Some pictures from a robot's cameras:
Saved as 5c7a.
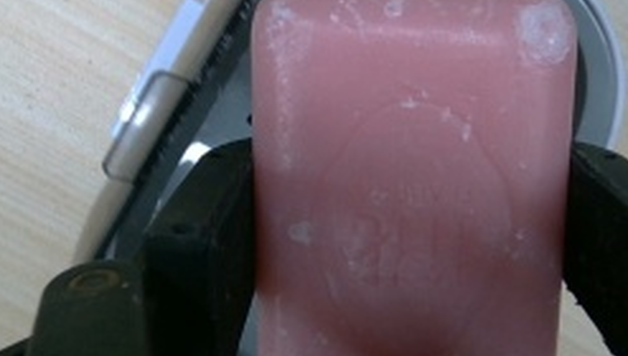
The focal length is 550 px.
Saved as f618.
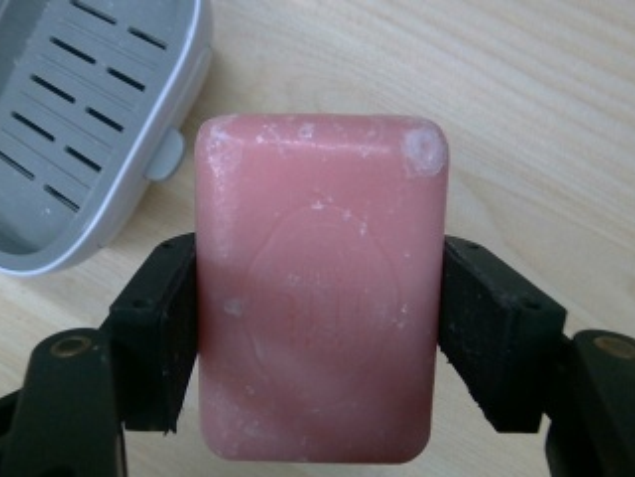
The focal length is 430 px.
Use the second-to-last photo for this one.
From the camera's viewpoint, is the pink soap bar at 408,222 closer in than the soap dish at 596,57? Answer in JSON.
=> {"value": true}
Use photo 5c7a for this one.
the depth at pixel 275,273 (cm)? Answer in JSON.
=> {"value_cm": 8.7}
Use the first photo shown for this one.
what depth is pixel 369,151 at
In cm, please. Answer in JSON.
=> {"value_cm": 8.0}
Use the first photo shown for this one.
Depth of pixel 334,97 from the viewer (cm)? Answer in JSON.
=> {"value_cm": 7.9}
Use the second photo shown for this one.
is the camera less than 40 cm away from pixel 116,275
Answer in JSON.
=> {"value": true}
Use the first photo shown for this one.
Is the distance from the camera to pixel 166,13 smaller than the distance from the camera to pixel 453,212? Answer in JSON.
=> {"value": false}
